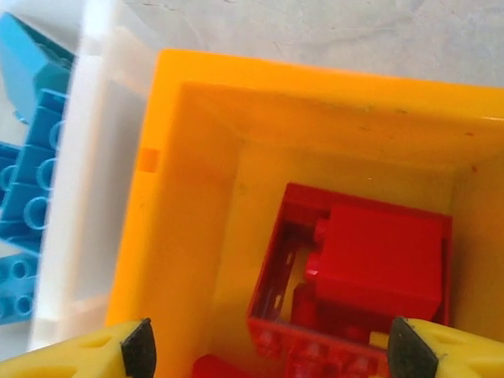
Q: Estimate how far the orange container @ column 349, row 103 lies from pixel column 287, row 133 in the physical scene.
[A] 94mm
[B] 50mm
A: [B] 50mm
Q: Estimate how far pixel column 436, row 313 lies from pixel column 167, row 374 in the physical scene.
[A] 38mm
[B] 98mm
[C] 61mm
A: [B] 98mm
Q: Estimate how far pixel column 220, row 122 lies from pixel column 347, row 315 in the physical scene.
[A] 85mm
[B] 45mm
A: [A] 85mm
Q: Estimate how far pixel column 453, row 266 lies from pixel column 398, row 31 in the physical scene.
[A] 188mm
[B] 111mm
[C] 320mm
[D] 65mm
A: [B] 111mm
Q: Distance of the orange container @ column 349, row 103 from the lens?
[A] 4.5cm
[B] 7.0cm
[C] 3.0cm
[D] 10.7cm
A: [D] 10.7cm
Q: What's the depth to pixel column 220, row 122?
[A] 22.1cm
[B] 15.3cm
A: [B] 15.3cm
